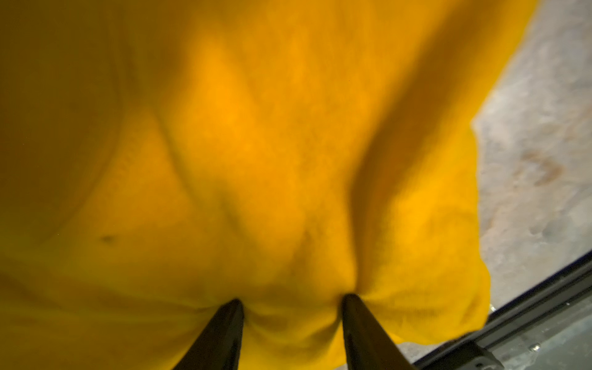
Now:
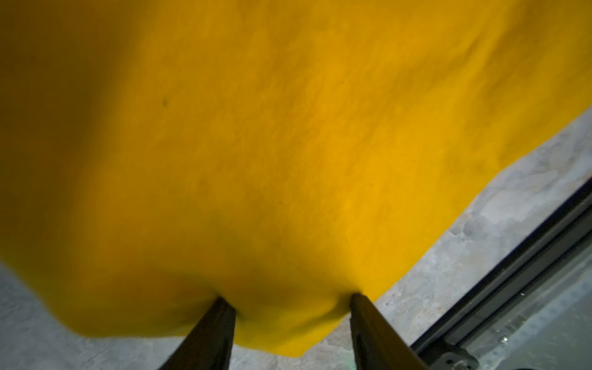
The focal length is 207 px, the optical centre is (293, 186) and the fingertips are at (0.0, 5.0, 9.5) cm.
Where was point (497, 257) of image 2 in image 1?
[562, 263]
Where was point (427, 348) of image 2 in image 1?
[456, 350]
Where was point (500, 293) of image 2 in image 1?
[547, 302]
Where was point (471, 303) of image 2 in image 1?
[516, 309]
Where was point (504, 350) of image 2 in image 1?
[529, 356]
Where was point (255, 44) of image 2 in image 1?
out of view
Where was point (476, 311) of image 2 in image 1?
[517, 317]
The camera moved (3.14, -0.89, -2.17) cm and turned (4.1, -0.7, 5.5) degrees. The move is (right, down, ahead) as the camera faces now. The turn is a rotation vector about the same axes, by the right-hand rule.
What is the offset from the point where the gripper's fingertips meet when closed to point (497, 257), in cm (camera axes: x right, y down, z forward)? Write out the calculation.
Match in image 1: (562, 263)
Lens distortion: small
Without the rotation = (562, 263) rotated by (-4.1, 0.7, -5.5) degrees = (583, 254)
Disparity in x = 583 - 497 = 86 px
Pixels from centre = 583 - 293 = 290 px
Depth = (focal length * move right - pixels from centre * move ahead) / disparity = (207 * 3.14 - 290 * (-2.17)) / 86 = (649.98 - (-629.3)) / 86 = 1279.28 / 86 = 14.9 cm
Right of the camera ~ 14.8 cm
Down from the camera ~ 4.8 cm
From the fingertips = (right, down, depth) - fingertips = (14.8, 4.8, 14.9) - (0.0, 5.0, 9.5) = (14.8, -0.2, 5.4) cm
Is that point where the fingertips would close? no
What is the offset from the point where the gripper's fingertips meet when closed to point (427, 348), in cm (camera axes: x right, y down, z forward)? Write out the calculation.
Match in image 1: (456, 350)
Lens distortion: small
Without the rotation = (456, 350) rotated by (-4.1, 0.7, -5.5) degrees = (487, 359)
Disparity in x = 487 - 427 = 60 px
Pixels from centre = 487 - 293 = 194 px
Depth = (focal length * move right - pixels from centre * move ahead) / disparity = (207 * 3.14 - 194 * (-2.17)) / 60 = (649.98 - (-420.98)) / 60 = 1070.96 / 60 = 17.8 cm
Right of the camera ~ 11.6 cm
Down from the camera ~ 13.1 cm
From the fingertips = (right, down, depth) - fingertips = (11.6, 13.1, 17.8) - (0.0, 5.0, 9.5) = (11.6, 8.1, 8.3) cm
Is that point where the fingertips would close? no
